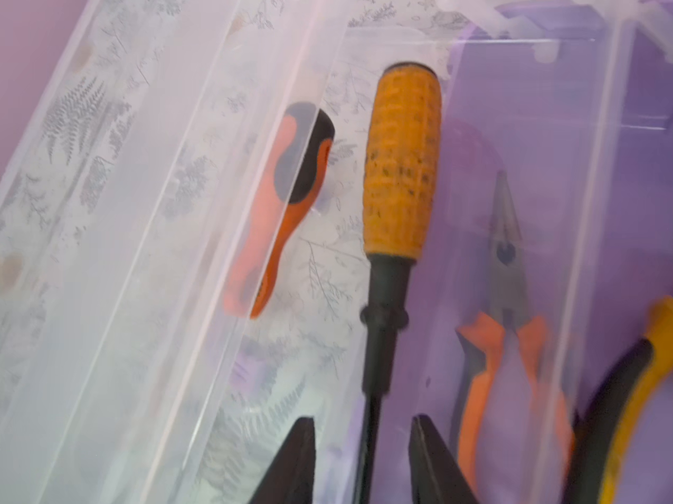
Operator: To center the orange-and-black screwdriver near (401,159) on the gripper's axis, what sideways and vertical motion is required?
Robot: right 1 inch; up 2 inches
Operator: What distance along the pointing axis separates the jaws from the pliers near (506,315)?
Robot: 3 inches
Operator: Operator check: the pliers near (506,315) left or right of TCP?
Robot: right
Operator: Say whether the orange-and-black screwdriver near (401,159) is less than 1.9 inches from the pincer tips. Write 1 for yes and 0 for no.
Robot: 0
